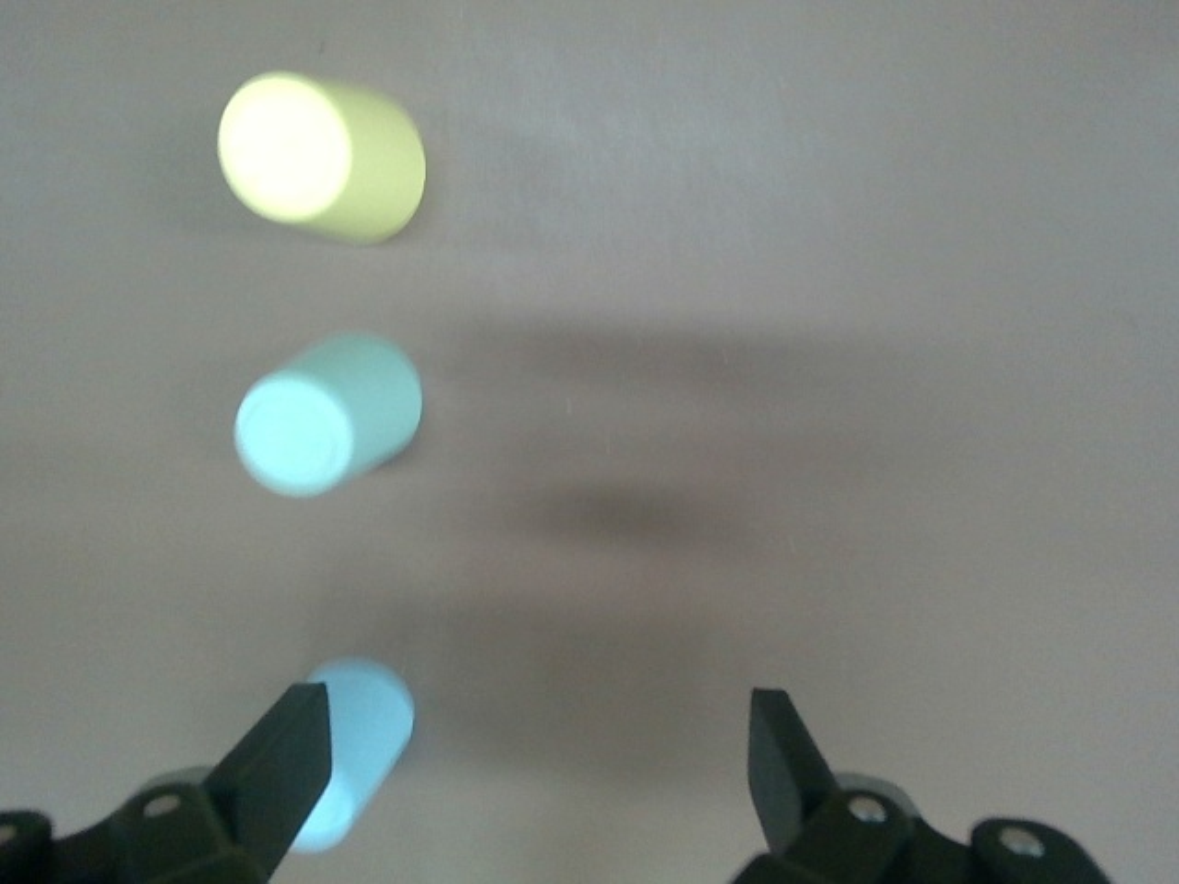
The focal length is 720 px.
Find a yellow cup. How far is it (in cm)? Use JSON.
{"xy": [321, 155], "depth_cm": 29.5}
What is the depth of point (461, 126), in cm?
36.5
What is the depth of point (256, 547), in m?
0.438
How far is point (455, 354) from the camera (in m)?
0.399
